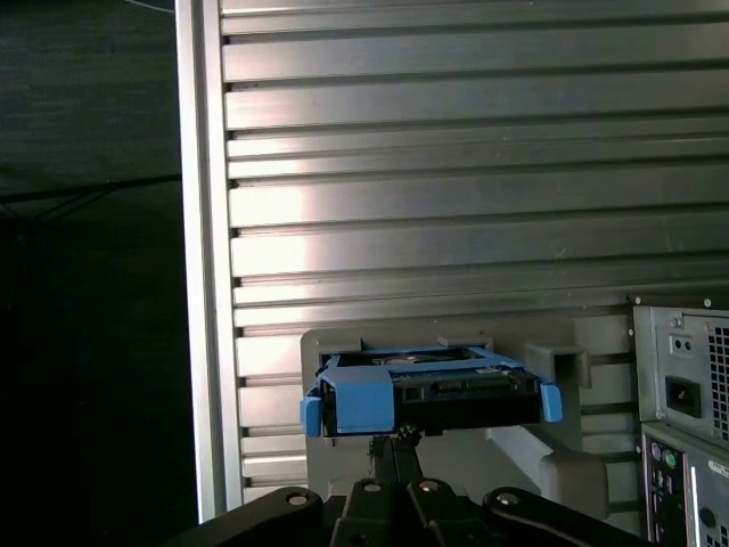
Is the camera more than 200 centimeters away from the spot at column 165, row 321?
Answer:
No.
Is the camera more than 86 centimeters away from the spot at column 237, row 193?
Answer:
No.
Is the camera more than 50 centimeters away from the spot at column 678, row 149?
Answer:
No.
